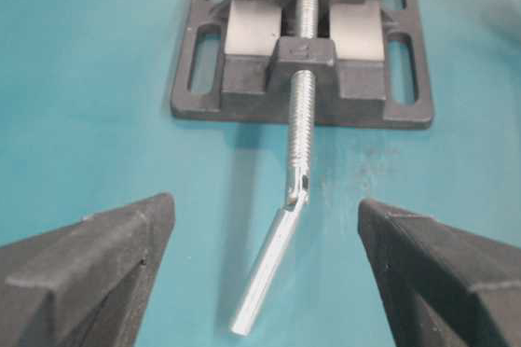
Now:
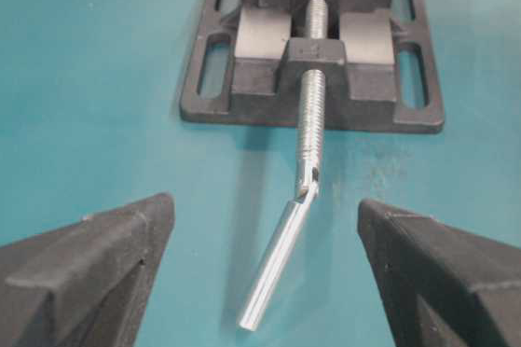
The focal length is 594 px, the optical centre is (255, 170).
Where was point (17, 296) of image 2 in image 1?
on the gripper
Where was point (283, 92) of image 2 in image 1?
[274, 92]
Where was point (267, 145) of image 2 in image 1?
[259, 143]
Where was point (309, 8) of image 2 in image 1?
[300, 2]
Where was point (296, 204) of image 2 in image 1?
[286, 212]
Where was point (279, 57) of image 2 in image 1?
[269, 54]
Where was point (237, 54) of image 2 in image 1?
[227, 51]
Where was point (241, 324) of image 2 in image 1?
[233, 329]
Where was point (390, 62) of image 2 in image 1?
[380, 57]
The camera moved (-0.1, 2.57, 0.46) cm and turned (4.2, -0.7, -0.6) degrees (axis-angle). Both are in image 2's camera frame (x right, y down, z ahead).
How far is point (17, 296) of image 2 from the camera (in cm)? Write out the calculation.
Match in image 1: it moves with the camera, so can't triangulate
Depth by eye ≈ 9.0 cm
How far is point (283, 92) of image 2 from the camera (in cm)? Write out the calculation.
Match in image 1: (274, 92)
Lens distortion: small
With the camera's turn undone = (274, 92) rotated by (-4.2, 0.7, 0.6) degrees = (282, 136)
Parallax in y = 136 − 92 = 44 px
Pixels from centre = 136 − 170 = -34 px
Depth = (focal length × move down − pixels from centre × move ahead) / parallax = (594 × 2.57 − (-34) × 0.46) / 44 = (1526.58 − (-15.64)) / 44 = 1542.22 / 44 = 35.1 cm
